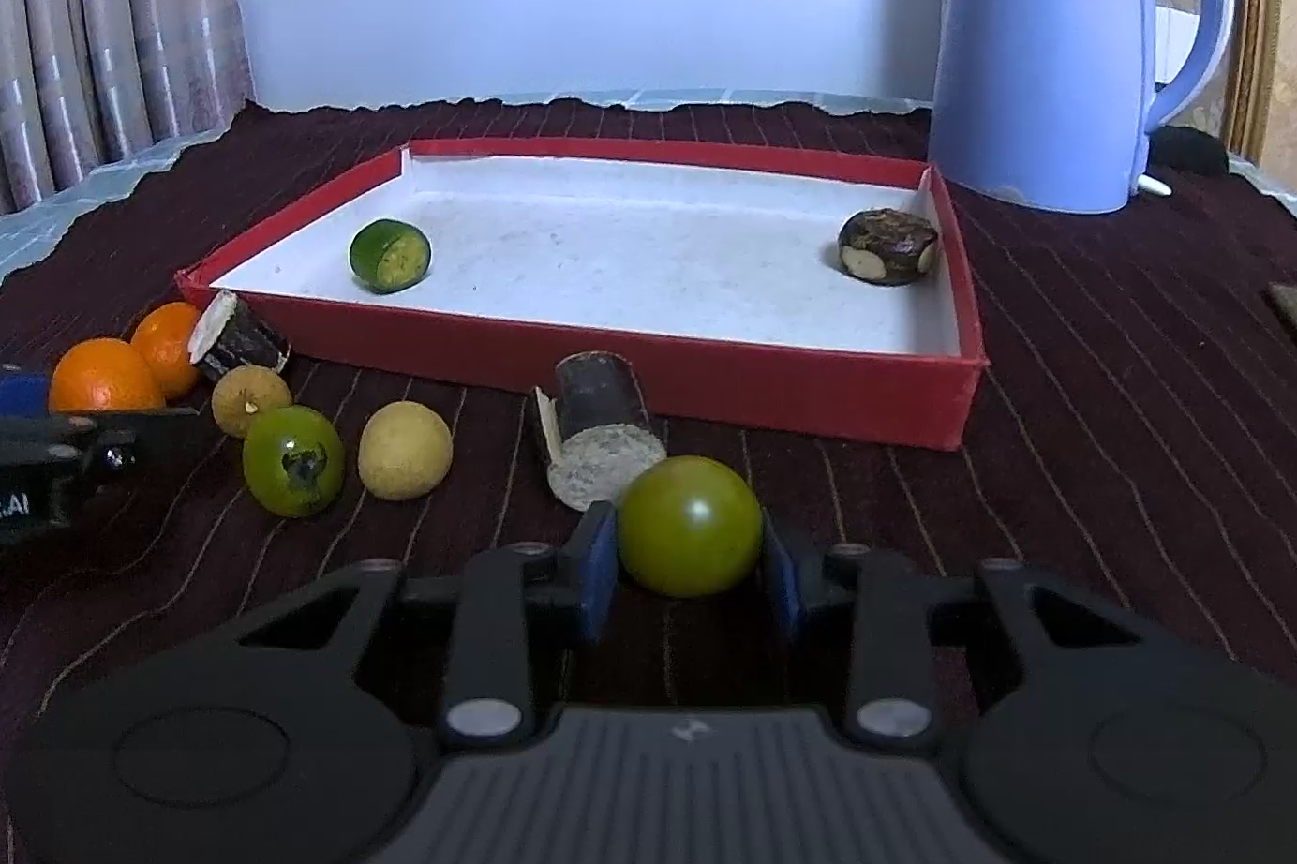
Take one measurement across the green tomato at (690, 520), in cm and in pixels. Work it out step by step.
Actual span ≈ 2.8 cm
Edges: (687, 455), (694, 597)
Span in the image = √((694 − 687)² + (597 − 455)²) = 142 px
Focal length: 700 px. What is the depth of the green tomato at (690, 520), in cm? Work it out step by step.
Depth = focal length × actual span ÷ span in the image = 700 × 2.8 ÷ 142 = 13.8 cm
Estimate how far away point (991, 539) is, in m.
0.173
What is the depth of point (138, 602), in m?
0.148
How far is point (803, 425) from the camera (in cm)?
21.3
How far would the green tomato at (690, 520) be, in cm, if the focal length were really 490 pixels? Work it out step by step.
Depth = focal length × actual span ÷ span in the image = 490 × 2.8 ÷ 142 = 9.7 cm
